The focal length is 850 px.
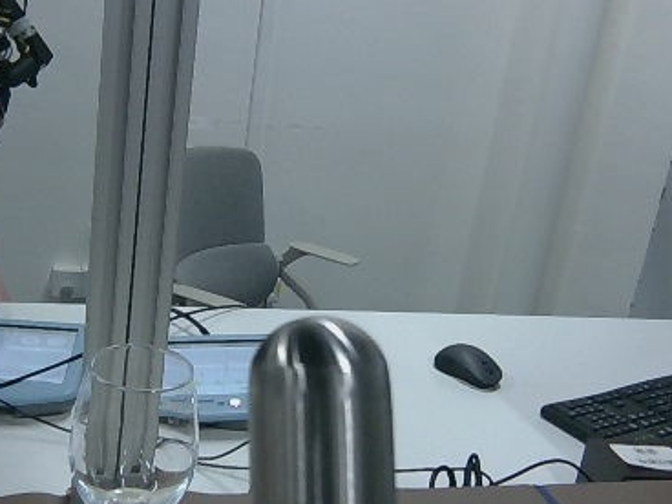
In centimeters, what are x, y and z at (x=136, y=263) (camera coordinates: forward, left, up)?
(60.6, 14.5, -0.9)

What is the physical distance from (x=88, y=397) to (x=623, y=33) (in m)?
2.413

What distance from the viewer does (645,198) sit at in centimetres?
246.6

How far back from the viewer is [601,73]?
2.643 m

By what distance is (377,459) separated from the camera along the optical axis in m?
0.122

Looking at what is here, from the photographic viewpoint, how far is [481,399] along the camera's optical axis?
49.37 inches

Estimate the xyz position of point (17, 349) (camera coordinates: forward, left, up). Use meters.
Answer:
(1.096, 0.423, -0.130)

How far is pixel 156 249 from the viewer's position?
60.7 centimetres

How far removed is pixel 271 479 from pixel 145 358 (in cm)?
39.9

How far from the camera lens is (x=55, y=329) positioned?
1178mm

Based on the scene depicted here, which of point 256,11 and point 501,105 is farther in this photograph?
point 501,105

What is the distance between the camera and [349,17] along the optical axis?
277.7 cm

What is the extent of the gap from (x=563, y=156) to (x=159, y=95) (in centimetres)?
235.9

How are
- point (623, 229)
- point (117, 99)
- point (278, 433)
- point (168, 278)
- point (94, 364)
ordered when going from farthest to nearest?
point (623, 229) → point (168, 278) → point (117, 99) → point (94, 364) → point (278, 433)

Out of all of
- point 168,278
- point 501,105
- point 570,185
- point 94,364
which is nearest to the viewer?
point 94,364

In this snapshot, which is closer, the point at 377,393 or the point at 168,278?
the point at 377,393

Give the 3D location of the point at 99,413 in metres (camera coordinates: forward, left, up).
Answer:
(0.468, 0.133, -0.091)

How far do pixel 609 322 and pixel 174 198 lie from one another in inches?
50.60

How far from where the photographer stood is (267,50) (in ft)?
8.993

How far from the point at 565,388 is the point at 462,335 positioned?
215 millimetres

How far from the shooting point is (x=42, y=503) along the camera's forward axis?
0.655 meters

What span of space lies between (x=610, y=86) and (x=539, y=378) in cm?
150.8

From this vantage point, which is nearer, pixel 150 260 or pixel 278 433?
pixel 278 433
